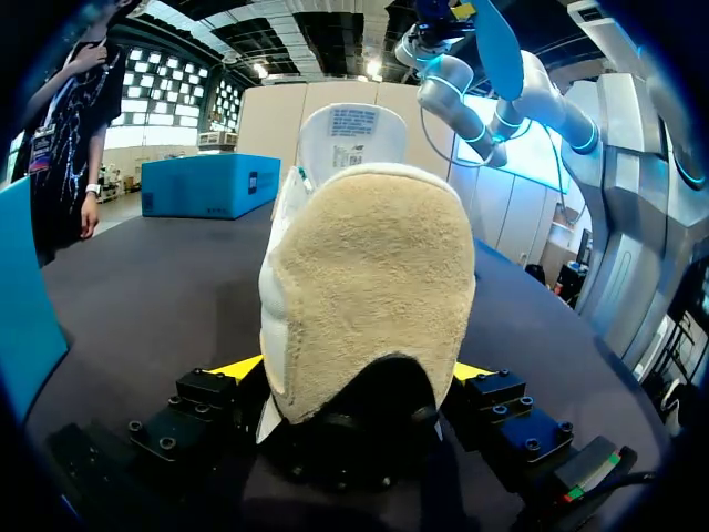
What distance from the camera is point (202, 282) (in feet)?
0.693

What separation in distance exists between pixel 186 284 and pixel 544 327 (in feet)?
1.390

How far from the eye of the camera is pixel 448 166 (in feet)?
6.440

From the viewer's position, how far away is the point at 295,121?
2104 mm

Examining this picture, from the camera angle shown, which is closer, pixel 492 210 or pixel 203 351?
pixel 203 351

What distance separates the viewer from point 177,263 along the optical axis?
23.7 cm

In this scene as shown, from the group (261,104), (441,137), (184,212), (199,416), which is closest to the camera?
(199,416)

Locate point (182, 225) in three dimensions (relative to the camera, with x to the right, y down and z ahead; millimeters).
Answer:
(-343, -93, 375)

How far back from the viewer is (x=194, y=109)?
11.496 feet

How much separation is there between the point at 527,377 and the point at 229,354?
0.236 metres

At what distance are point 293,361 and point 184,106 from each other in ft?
20.325

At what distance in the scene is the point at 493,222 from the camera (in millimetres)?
2204

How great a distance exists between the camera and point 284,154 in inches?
89.36

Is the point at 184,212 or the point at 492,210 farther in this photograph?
the point at 492,210

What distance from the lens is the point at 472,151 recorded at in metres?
1.647

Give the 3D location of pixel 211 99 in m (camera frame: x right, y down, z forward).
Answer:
(-3.290, -4.010, 3.578)

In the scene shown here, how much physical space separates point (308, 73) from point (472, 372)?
6.314 metres

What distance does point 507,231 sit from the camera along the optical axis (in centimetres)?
221.9

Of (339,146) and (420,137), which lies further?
(420,137)

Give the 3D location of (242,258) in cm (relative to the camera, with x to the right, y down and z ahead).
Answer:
(-14.1, -1.6, 27.7)

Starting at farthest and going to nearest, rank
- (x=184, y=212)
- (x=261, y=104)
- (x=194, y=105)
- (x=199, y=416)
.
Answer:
(x=194, y=105) > (x=261, y=104) > (x=184, y=212) > (x=199, y=416)

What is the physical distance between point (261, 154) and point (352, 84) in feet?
4.163

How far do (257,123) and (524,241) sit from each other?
341.1cm
